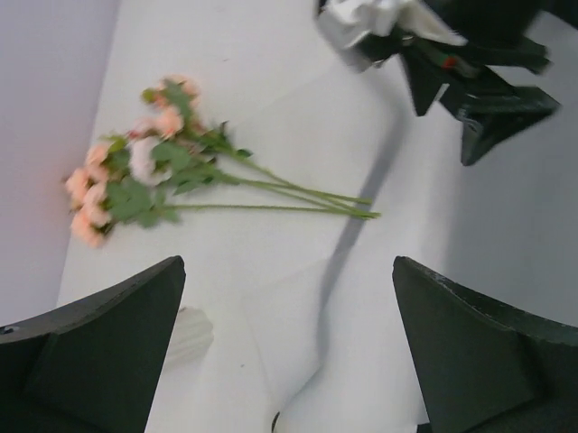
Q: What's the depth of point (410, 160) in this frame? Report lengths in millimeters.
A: 514 mm
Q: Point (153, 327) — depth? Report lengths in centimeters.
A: 11.6 cm
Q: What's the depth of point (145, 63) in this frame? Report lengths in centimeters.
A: 69.2 cm
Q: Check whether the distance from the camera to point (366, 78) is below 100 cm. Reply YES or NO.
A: YES
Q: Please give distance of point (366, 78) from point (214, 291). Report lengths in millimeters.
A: 422 mm
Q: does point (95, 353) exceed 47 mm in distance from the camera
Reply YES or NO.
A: YES
